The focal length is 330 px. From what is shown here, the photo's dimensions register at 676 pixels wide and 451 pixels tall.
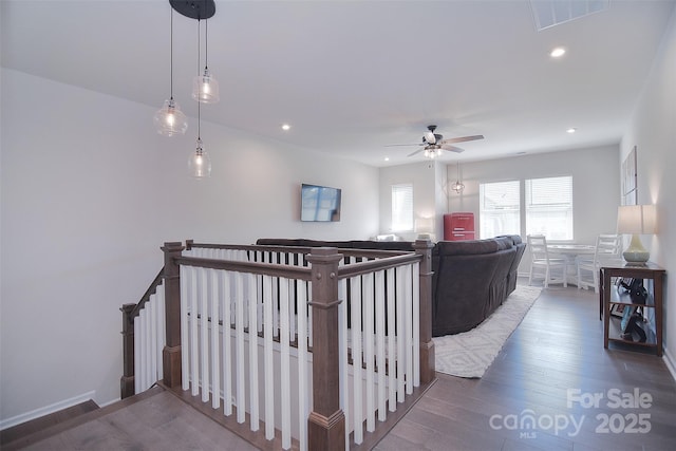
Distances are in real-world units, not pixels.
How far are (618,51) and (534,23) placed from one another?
1.09 metres

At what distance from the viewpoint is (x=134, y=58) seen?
292 centimetres

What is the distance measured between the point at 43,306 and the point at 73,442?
1959 millimetres

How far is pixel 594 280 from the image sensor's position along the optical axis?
18.6ft

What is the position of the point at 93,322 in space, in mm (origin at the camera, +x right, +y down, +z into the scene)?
(-2597, 1032, 3482)

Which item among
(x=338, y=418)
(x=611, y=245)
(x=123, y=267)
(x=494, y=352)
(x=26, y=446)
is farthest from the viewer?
(x=611, y=245)

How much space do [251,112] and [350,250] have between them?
8.41 feet

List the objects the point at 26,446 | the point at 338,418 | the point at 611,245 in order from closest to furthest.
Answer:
the point at 338,418
the point at 26,446
the point at 611,245

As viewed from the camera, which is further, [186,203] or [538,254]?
[538,254]

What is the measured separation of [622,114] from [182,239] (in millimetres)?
6189

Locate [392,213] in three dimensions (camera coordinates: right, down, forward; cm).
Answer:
(137, -29, 828)

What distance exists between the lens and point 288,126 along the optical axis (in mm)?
4875

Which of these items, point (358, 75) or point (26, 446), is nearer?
point (26, 446)

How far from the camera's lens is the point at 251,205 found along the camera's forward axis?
5.20m

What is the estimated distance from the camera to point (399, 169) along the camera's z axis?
8117 millimetres

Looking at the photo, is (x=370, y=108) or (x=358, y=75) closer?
(x=358, y=75)

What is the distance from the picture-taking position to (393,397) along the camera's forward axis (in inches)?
79.6

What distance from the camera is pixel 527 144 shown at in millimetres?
6152

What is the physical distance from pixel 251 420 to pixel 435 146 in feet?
13.8

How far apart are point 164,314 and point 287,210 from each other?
3338 millimetres

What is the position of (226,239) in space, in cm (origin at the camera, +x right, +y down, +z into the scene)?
(-165, 20, 485)

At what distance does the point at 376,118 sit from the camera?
15.2 feet

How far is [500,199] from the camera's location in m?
7.52
